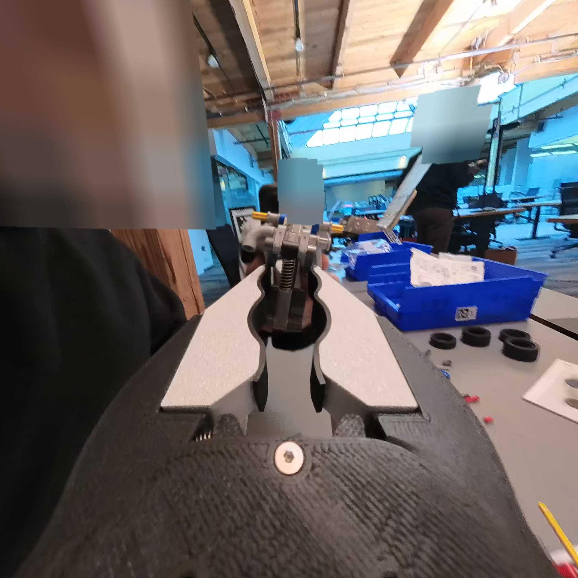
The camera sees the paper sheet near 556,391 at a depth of 32cm.
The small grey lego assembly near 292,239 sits 12cm from the camera.
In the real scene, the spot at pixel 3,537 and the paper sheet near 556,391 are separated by 58cm, point to point.
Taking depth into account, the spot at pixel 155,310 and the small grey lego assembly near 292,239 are 32cm apart.
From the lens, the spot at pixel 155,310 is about 36cm away.
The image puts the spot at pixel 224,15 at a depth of 301cm.
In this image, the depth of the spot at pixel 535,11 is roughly 313cm.
